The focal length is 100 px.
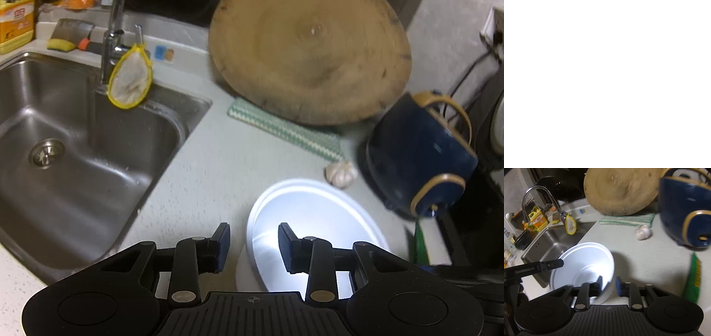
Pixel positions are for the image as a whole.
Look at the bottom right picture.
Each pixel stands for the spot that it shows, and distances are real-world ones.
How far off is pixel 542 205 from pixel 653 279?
3.922ft

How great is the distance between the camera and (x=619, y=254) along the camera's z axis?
0.280 meters

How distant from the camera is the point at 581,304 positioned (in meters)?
0.059

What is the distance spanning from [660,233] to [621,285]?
0.871 ft

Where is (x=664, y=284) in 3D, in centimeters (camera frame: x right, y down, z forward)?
(12.5, 6.4, 18.5)

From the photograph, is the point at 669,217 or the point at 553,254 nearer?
the point at 669,217

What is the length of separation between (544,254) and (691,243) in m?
1.042

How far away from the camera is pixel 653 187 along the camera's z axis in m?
0.244

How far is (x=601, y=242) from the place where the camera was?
34.0 centimetres

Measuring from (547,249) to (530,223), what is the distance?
0.355 metres

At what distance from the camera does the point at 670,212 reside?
177mm

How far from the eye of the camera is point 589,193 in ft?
1.358

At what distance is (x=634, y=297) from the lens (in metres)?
0.068

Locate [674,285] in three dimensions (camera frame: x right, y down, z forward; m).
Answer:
(0.148, 0.066, 0.174)

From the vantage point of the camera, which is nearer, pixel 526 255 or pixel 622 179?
pixel 622 179

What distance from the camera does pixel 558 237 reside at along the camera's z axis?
32.20 inches

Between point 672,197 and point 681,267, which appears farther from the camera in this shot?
point 681,267
